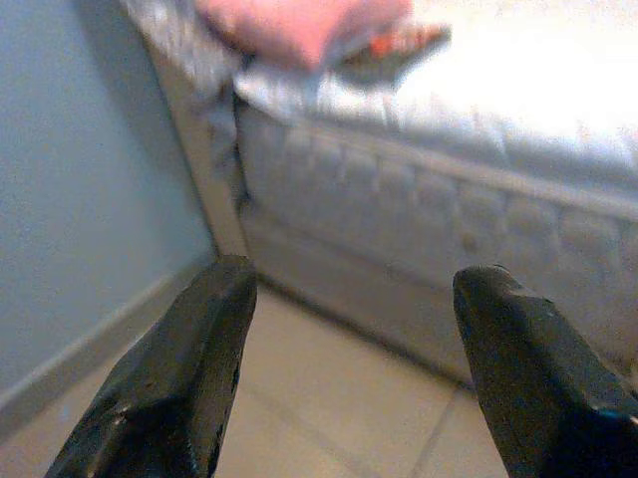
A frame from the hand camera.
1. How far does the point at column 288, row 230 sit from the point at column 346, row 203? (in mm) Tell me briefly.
Somewhere around 197 millimeters.
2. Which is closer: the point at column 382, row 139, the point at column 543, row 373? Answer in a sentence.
Pretty sure it's the point at column 543, row 373.
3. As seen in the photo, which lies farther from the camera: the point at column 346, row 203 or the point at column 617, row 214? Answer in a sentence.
The point at column 346, row 203 is farther.
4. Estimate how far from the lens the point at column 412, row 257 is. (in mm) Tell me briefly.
673 millimeters or so.
